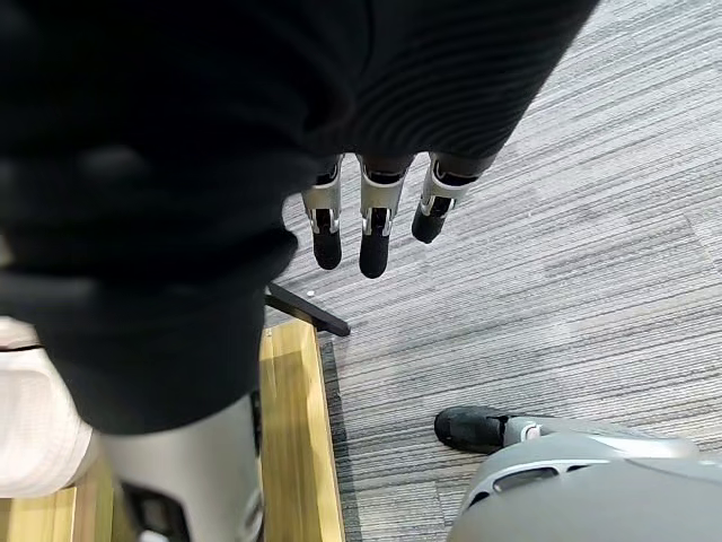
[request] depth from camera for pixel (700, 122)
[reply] Its depth is about 49 centimeters.
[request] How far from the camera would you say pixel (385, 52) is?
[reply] Looks like 5 centimeters.
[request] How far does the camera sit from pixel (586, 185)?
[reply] About 53 centimeters from the camera.
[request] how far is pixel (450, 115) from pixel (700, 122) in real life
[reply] Around 69 centimeters.
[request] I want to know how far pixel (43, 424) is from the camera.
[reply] Around 19 centimeters.
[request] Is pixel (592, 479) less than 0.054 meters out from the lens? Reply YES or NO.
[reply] NO
